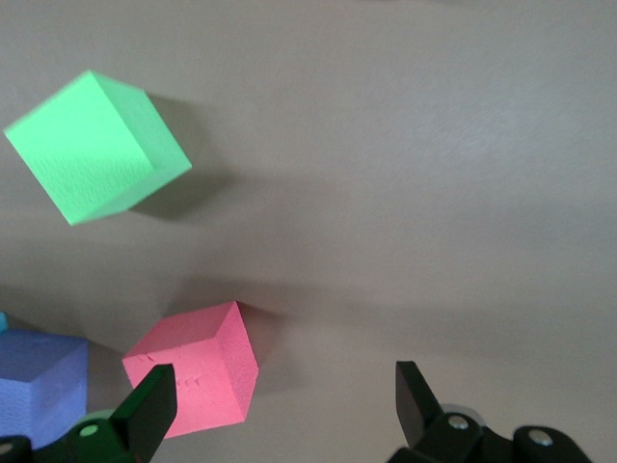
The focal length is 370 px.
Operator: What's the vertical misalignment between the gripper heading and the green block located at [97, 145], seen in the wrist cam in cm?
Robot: up: 10.2
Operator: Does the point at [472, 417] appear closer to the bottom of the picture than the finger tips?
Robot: yes
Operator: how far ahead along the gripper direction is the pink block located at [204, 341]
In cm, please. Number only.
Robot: 6.0
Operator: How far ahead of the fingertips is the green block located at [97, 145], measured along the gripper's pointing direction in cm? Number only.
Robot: 5.0
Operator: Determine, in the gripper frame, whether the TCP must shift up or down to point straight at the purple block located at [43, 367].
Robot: down
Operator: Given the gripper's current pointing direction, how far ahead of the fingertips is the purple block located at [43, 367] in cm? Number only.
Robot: 8.3
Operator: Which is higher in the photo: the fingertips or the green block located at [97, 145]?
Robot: the green block located at [97, 145]
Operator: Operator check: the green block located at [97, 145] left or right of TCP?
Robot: left
